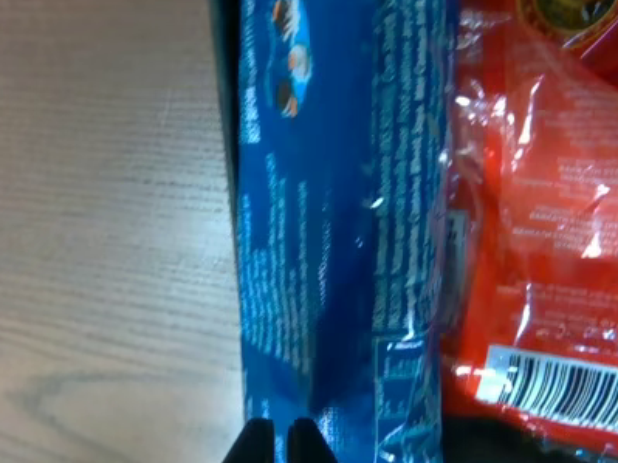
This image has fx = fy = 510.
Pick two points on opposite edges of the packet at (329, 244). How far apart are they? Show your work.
True span ≈ 4.6 cm
Edge pixels: (238, 243), (442, 247)
Span in pixels = √((442 − 238)² + (247 − 243)²) = 204 px
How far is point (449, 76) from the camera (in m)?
0.10
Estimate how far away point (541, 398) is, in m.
0.12
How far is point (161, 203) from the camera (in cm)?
20.5
